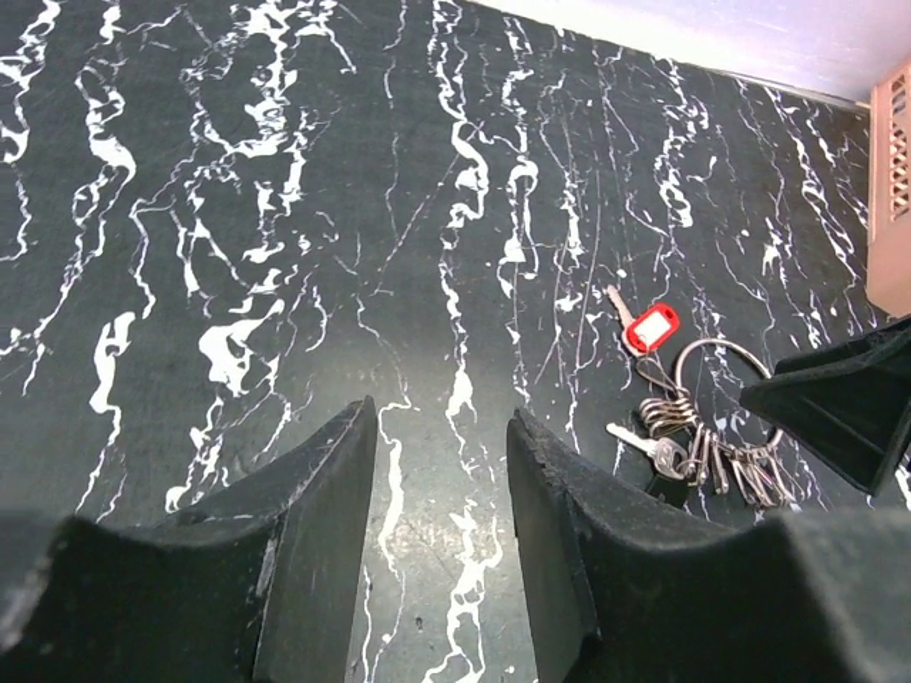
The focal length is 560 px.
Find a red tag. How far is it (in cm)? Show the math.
Position in the image: (659, 323)
Endpoints: (640, 315), (665, 341)
Size in pixels = sqrt((665 - 640)**2 + (341 - 315)**2) = 36 px
True size ~ 2.3 cm
Distance from the camera = focal length * true size / size in pixels = 560 * 2.3 / 36 = 35.8 cm
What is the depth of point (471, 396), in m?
0.312
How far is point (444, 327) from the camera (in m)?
0.326
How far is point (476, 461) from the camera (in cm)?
29.7
